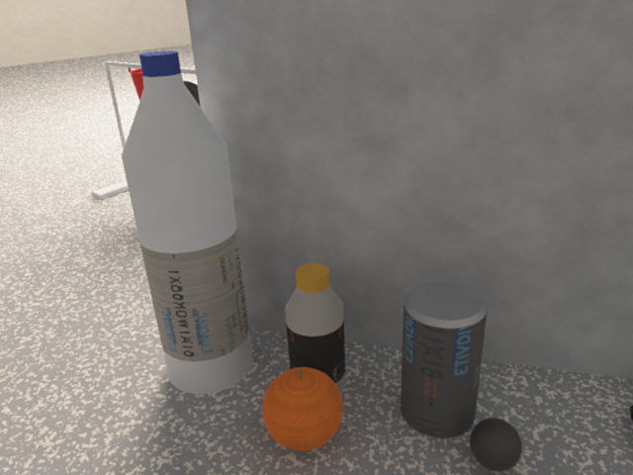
Who's farther from the camera here, the point at (127, 107) or the bottle near (316, 325)? -> the point at (127, 107)
Estimate the depth separation of the point at (374, 229) relative to the can near (441, 357). -> 102 mm
what is distance between the bottle near (316, 325) and the can near (441, 357) -> 113 mm
I wonder if the point at (351, 315) is further away from the camera than the point at (114, 172). True or false? -> false
Find out if the point at (66, 332) is farther than 1000 mm from the camera
True or false? -> false
is the camera less than 880 mm away from the point at (273, 254)
True or false? -> true
Between the point at (127, 107) and the point at (273, 254), what's the distance? -> 1472 mm
